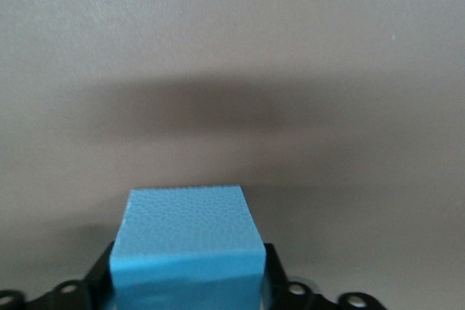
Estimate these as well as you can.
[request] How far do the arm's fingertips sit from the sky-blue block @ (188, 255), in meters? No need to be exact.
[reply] Around 0.05 m to the sky-blue block @ (188, 255).
